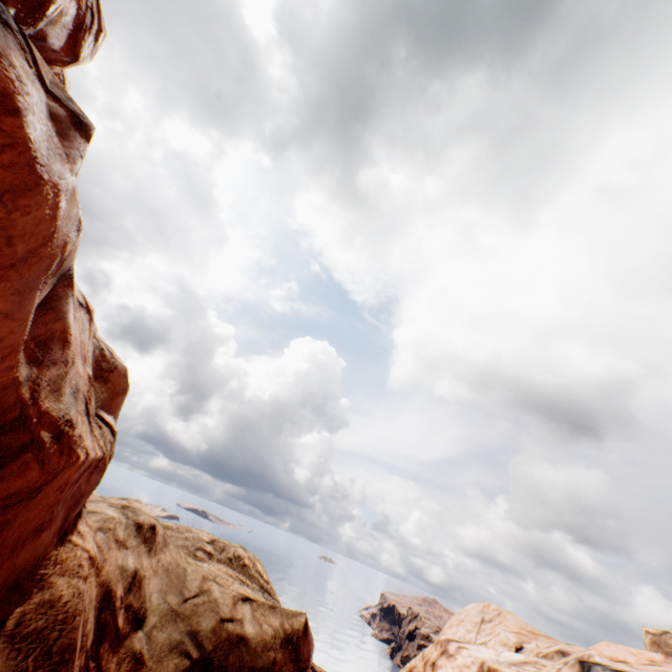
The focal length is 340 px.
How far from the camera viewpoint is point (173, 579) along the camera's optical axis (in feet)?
28.2

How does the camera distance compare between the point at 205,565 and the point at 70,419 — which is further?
the point at 205,565

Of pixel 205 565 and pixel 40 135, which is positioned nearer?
pixel 40 135

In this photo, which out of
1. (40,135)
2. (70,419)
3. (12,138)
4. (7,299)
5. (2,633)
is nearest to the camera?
(12,138)

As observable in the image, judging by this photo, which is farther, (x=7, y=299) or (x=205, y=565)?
(x=205, y=565)

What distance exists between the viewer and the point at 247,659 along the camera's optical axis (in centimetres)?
729

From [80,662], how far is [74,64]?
967 centimetres

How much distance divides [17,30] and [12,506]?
193 inches

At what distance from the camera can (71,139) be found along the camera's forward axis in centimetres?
382

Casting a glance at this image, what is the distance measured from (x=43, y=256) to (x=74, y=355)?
2.44m

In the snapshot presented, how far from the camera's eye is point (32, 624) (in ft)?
13.8

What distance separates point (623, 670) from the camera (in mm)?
16297

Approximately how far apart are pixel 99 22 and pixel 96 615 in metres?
10.1

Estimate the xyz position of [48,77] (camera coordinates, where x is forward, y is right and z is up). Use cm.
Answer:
(375, -321, 289)

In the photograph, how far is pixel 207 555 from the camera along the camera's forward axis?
11852mm

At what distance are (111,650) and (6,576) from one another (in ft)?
9.87

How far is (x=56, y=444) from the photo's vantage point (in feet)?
14.7

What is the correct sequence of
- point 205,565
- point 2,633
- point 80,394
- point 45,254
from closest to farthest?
point 45,254 → point 2,633 → point 80,394 → point 205,565

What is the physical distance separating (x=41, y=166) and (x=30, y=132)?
0.28 m

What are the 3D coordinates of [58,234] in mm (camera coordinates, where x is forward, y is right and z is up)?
(3869, -3198, 1167)

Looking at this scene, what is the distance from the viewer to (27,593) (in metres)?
4.43

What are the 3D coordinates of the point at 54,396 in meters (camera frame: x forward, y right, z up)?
(4.78, -4.01, -0.86)

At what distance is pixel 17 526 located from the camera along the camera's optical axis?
426 centimetres
